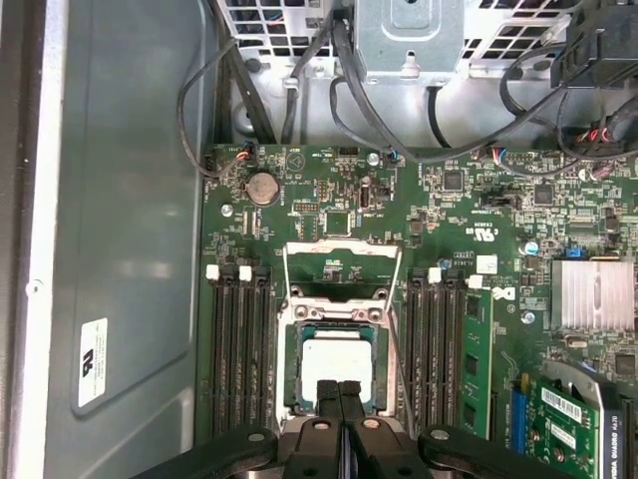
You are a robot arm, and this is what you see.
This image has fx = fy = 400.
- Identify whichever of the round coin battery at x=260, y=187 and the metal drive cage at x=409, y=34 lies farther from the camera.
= round coin battery
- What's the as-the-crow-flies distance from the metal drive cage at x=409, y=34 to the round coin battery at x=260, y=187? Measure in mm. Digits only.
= 124
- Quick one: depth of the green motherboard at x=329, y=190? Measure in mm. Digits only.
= 258
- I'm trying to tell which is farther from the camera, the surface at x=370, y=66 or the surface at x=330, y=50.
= surface at x=330, y=50
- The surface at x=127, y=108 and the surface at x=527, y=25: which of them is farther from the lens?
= surface at x=527, y=25
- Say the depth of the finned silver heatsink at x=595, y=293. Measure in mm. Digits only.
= 240
